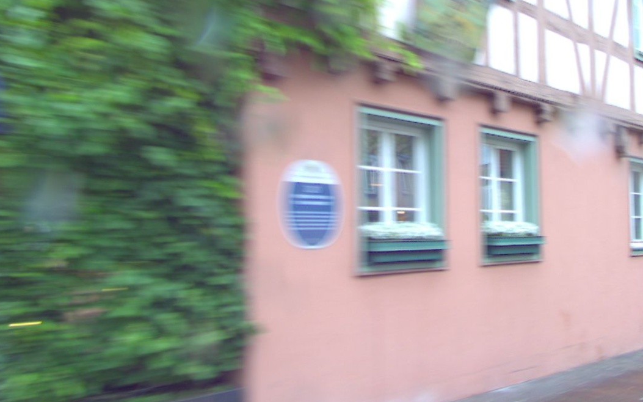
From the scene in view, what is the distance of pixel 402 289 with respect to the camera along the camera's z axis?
16.7 ft

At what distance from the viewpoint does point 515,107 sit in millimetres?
6267

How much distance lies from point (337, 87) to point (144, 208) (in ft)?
5.75

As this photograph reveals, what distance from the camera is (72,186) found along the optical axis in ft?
12.0

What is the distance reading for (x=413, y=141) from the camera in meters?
5.70

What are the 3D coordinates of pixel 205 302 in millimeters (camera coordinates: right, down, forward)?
(-753, 633, 3943)

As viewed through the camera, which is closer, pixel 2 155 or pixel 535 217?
pixel 2 155

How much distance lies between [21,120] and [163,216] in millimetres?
967

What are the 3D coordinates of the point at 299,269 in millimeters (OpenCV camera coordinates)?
(-159, 485, 4403)

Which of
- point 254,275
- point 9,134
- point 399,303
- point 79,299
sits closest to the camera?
point 9,134

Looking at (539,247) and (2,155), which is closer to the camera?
(2,155)

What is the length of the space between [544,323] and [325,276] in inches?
124

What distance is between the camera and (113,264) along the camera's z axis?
12.1ft

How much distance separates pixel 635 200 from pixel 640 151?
1.04 meters

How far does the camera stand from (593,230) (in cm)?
730

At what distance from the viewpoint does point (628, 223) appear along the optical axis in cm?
796

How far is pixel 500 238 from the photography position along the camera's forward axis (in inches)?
230

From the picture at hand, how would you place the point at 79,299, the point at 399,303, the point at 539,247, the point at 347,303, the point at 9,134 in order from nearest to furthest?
the point at 9,134 < the point at 79,299 < the point at 347,303 < the point at 399,303 < the point at 539,247

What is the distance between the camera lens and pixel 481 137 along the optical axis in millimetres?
5851

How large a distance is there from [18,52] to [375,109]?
2577mm

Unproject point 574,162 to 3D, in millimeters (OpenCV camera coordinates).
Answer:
(2972, -439, 7057)

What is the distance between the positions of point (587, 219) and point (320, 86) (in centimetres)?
425

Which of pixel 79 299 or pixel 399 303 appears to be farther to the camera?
pixel 399 303
